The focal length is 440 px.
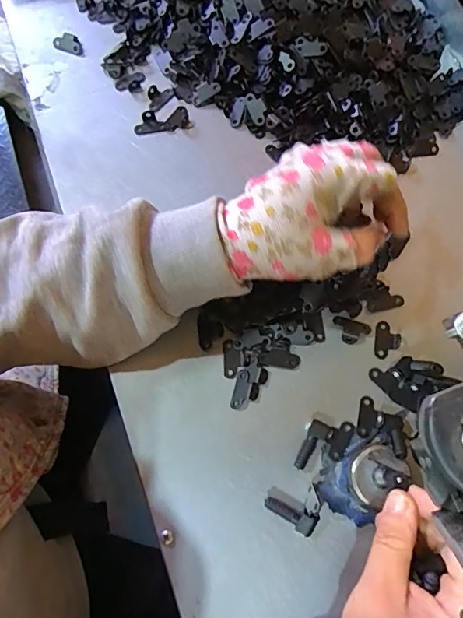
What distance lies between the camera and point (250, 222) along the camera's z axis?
26.6cm

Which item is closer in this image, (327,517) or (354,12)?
(327,517)

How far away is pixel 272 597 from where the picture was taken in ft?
0.929

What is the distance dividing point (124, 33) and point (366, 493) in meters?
0.461

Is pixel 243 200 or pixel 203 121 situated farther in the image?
pixel 203 121

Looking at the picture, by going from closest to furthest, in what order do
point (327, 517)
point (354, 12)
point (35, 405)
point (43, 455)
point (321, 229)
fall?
1. point (321, 229)
2. point (327, 517)
3. point (43, 455)
4. point (35, 405)
5. point (354, 12)

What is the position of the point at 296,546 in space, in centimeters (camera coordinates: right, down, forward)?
(4.4, 16.1, 29.3)

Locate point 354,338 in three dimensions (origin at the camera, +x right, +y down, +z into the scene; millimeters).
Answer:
(93, 23, 328)

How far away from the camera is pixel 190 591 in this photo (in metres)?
0.286

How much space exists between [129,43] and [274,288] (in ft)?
0.946

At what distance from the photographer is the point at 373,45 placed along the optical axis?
39.3 cm

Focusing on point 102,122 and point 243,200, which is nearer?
point 243,200

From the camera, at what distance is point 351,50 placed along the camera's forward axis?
0.393 meters

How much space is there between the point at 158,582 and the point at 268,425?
0.262 m

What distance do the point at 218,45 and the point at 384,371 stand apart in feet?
1.071

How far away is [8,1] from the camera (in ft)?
1.501

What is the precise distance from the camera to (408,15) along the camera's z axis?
1.321ft

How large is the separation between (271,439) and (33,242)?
211 millimetres

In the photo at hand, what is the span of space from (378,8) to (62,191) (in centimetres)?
33.2

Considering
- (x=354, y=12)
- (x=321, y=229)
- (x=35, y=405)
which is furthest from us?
(x=354, y=12)

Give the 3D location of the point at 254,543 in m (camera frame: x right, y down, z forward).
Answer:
(0.015, 0.160, 0.295)

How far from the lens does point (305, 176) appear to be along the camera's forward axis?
258mm

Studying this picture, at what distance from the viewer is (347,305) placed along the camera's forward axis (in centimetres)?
33.6
